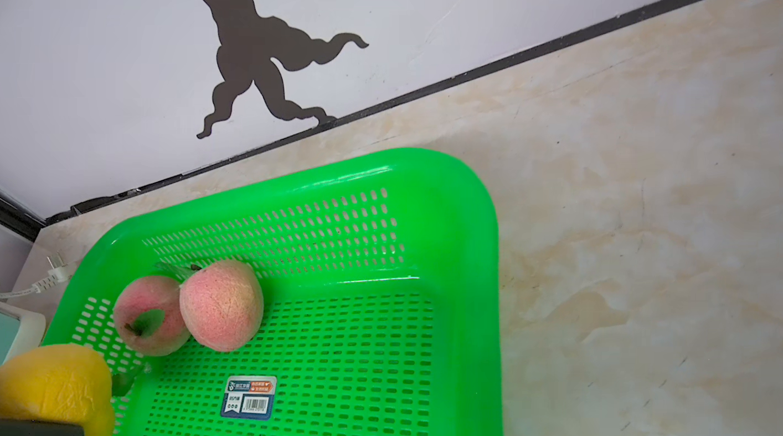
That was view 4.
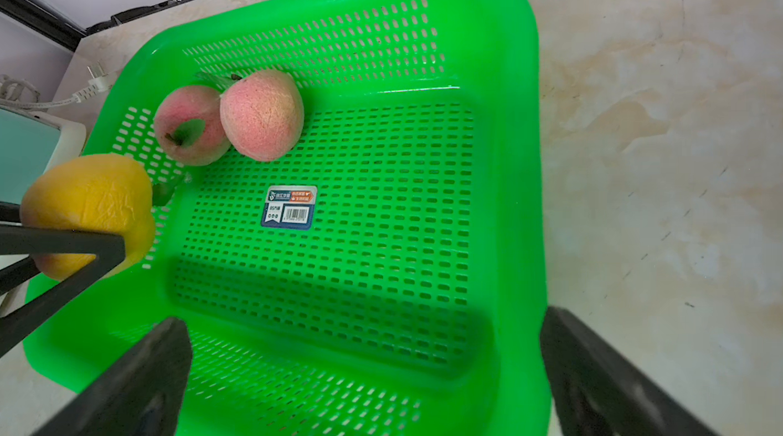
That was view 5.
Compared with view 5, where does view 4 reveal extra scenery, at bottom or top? Top
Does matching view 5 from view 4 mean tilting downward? Yes
